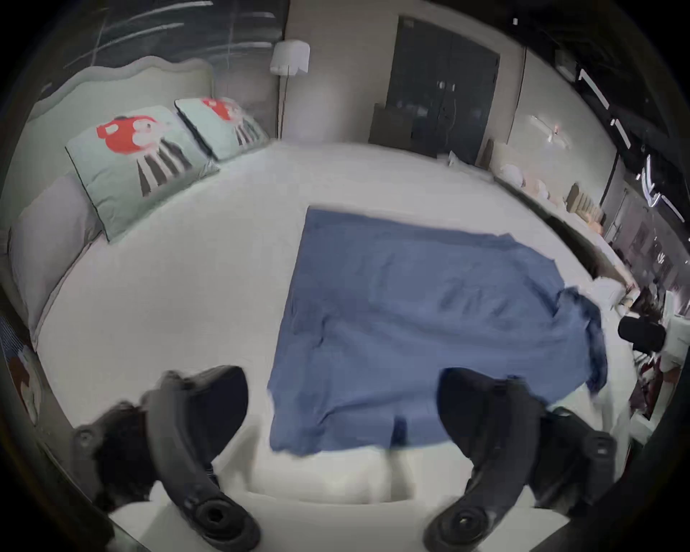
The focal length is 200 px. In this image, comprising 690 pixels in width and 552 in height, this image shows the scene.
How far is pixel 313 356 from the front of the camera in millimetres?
175

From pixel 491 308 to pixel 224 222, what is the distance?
44.6 cm

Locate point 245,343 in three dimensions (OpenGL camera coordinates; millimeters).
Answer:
(-96, -65, -175)

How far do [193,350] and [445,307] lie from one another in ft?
0.93

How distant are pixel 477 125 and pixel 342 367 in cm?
333.5

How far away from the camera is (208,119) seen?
21.49 inches

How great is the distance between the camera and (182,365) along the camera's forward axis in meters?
0.14

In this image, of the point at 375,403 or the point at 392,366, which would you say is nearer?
the point at 375,403

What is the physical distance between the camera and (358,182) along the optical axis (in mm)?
512

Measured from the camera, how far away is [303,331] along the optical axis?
0.19 meters

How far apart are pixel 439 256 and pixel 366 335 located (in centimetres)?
18.9

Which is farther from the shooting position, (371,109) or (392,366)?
(371,109)

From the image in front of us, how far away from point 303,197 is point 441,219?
1.005 ft

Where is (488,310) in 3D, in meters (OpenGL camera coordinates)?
(0.194, -0.047, -0.231)

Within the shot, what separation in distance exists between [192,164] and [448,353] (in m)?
0.70

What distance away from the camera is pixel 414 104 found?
190.4 centimetres

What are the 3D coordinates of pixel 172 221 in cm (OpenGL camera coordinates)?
(-35.0, 10.9, -30.8)

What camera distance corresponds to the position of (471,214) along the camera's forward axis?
48.3 centimetres

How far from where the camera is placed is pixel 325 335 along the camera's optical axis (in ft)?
0.63

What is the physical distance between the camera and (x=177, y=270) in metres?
0.22

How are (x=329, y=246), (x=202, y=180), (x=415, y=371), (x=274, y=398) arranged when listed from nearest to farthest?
1. (x=274, y=398)
2. (x=415, y=371)
3. (x=329, y=246)
4. (x=202, y=180)

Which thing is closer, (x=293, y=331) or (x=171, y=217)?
(x=293, y=331)

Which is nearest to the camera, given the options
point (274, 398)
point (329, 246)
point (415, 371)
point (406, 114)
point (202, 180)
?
point (274, 398)
